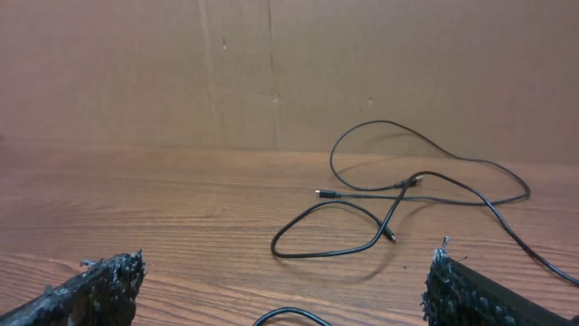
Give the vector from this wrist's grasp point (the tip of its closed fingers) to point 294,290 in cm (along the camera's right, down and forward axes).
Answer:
(0.8, 10.2, 21.6)

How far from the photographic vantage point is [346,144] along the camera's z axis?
62.2cm

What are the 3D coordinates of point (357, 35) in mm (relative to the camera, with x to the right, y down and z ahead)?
(131, -231, 538)

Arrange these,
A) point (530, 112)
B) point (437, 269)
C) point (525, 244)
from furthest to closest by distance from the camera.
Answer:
point (530, 112)
point (525, 244)
point (437, 269)

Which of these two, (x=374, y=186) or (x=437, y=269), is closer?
(x=437, y=269)

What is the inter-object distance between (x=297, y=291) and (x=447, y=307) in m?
0.246

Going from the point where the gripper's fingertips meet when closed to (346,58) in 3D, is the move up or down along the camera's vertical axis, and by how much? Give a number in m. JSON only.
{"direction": "up", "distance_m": 0.231}

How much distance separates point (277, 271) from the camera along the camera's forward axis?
33.6 cm

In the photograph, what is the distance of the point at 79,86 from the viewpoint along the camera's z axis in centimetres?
70.8

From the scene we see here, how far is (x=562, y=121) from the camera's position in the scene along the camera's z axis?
1.703 feet

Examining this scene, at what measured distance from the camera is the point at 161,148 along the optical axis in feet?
2.319

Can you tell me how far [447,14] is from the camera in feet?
1.622

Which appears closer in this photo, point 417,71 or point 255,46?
point 417,71

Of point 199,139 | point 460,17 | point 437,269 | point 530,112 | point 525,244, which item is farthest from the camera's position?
point 199,139

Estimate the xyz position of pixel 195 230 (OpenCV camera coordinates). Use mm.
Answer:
(-128, 97, 412)

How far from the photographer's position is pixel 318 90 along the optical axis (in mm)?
591

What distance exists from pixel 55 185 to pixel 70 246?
0.774 feet

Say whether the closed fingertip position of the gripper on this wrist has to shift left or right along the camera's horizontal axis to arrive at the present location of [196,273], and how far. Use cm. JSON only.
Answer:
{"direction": "left", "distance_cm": 10.4}

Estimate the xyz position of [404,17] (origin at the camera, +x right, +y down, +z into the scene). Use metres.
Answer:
(0.207, -0.252, 0.510)

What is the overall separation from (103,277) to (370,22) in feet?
1.854

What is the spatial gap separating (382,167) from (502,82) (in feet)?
0.837

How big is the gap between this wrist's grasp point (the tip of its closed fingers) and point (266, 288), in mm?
242

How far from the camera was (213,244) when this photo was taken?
1.260 ft

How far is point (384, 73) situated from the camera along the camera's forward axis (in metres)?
0.553

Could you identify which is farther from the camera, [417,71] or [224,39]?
[224,39]

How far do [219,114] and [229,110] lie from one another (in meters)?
0.027

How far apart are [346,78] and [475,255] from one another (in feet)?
1.218
